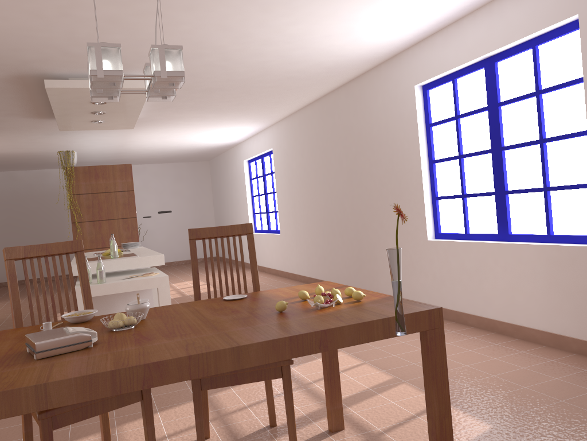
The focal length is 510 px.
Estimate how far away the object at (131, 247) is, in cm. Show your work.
Edges: (122, 247), (142, 247)
Physical size ≈ 26.7 cm
Apparent size = 142 - 122 = 20 px
Distance = focal length × physical size / apparent size = 510 × 26.7 / 20 = 680.9 cm
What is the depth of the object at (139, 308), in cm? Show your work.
Edges: (126, 309), (149, 309)
Physical size ≈ 9.1 cm
Apparent size = 149 - 126 = 23 px
Distance = focal length × physical size / apparent size = 510 × 9.1 / 23 = 201.8 cm
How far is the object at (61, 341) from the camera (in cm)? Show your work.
Edges: (26, 348), (96, 332)
Physical size ≈ 22.9 cm
Apparent size = √((96 - 26)² + (348 - 332)²) = 72 px
Distance = focal length × physical size / apparent size = 510 × 22.9 / 72 = 162.2 cm
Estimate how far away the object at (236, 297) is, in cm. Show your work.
Edges: (223, 298), (247, 295)
Physical size ≈ 10.8 cm
Apparent size = √((247 - 223)² + (298 - 295)²) = 24 px
Distance = focal length × physical size / apparent size = 510 × 10.8 / 24 = 229.5 cm
